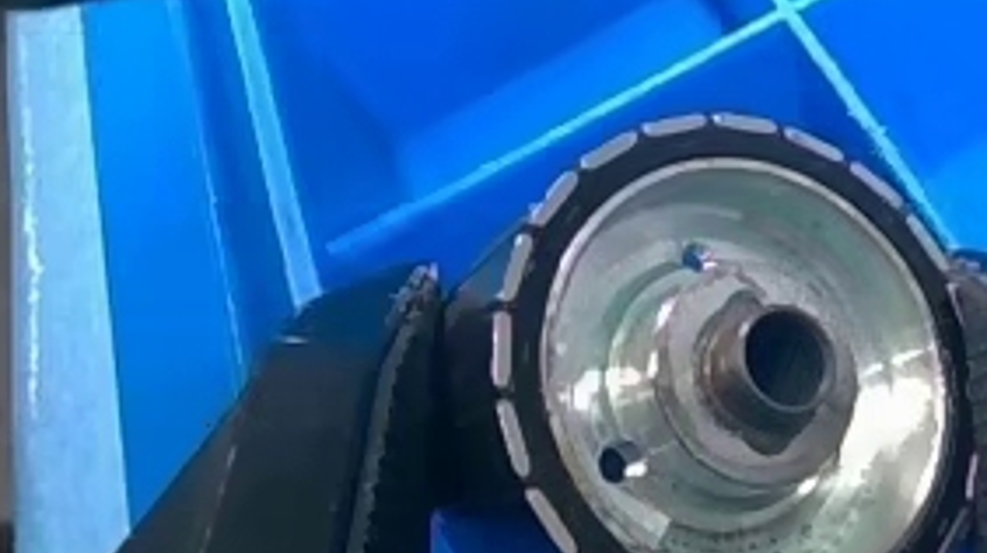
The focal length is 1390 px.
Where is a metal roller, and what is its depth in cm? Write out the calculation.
Pixel: (705, 355)
Opposite edges: (456, 386), (957, 386)
Size in the image = 957 - 456 = 501 px
Physical size ≈ 3.4 cm
Depth = focal length * physical size / size in the image = 1390 * 3.4 / 501 = 9.4 cm
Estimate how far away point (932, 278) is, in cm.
9.7
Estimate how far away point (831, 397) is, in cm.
9.4
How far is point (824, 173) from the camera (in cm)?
10.1
